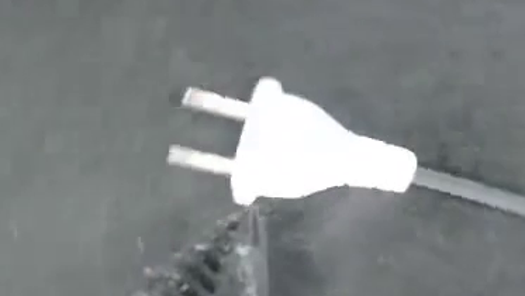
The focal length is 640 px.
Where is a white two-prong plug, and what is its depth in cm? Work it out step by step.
Location: (296, 152)
Edges: (267, 196), (315, 104)
Size in pixels = √((315 − 267)² + (196 − 104)²) = 104 px
Physical size ≈ 2.4 cm
Distance from the camera = focal length × physical size / size in pixels = 640 × 2.4 / 104 = 14.8 cm
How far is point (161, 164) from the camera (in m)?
0.14
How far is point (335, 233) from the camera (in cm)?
15.6
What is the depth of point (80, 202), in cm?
14.0
